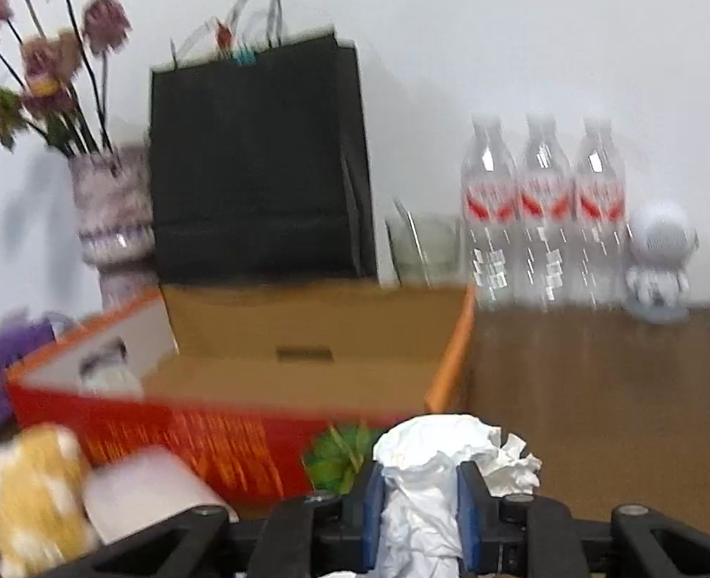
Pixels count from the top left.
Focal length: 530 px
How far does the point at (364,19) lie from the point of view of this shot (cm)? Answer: 59.3
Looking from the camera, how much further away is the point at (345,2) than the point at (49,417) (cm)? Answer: 27.1
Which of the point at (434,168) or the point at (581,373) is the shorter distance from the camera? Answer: point at (581,373)
